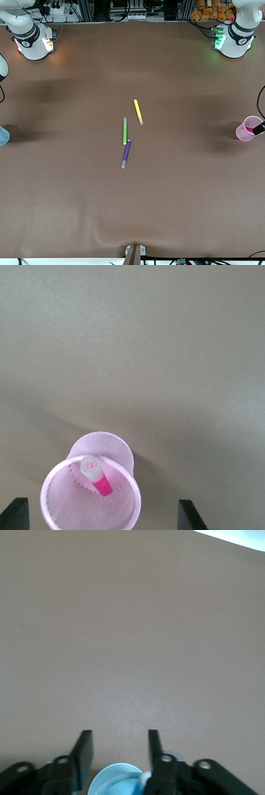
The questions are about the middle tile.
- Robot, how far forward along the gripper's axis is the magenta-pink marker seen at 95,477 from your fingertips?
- Something like 5.4 cm.
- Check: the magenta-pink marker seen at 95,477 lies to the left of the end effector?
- Yep
